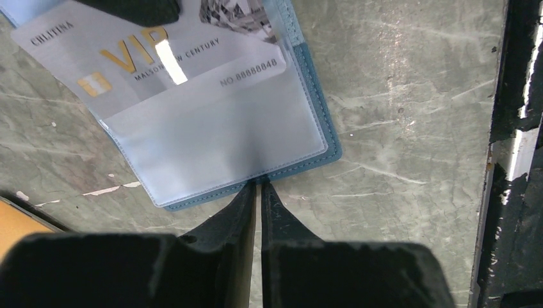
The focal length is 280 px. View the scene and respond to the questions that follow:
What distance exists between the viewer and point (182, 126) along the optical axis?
0.401 feet

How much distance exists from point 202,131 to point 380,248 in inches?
4.03

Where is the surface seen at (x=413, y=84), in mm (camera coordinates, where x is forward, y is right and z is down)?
(121, 63, -31)

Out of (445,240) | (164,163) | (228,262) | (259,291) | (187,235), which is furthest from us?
(259,291)

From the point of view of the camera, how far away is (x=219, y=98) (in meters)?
0.12

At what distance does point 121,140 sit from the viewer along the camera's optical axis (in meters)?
0.13

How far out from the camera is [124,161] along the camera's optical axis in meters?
0.15

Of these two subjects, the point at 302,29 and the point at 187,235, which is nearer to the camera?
the point at 187,235

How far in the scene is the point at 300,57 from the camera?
111 millimetres

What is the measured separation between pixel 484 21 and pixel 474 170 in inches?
2.88

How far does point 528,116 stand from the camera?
125 mm

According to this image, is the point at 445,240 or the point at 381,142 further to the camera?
the point at 445,240

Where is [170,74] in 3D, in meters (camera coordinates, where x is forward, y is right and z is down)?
(0.111, -0.040, -0.033)

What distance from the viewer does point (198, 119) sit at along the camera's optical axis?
0.12 meters

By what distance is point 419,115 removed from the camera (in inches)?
5.03

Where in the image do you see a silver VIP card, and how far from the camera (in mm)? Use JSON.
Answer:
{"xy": [128, 58], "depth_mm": 108}

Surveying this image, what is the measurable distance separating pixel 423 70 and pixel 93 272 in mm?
131

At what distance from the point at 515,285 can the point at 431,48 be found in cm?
18.0
